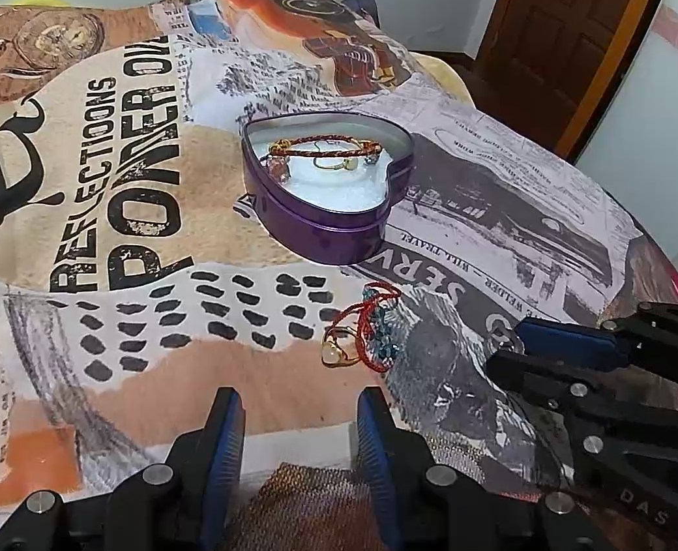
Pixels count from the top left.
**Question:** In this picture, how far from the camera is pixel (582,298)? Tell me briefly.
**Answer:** The distance between the lens and pixel (582,298) is 202 millimeters.

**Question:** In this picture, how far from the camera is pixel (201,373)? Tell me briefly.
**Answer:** The distance between the lens and pixel (201,373) is 131 millimeters.

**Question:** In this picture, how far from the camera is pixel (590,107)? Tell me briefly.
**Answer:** The distance between the lens and pixel (590,107) is 964 millimeters.

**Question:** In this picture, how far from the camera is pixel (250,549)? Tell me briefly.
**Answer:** The distance between the lens and pixel (250,549) is 90 millimeters.

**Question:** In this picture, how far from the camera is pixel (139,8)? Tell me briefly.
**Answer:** The distance between the lens and pixel (139,8) is 559 millimeters.

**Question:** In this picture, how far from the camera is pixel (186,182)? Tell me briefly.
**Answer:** The distance between the lens and pixel (186,182) is 209 millimeters.

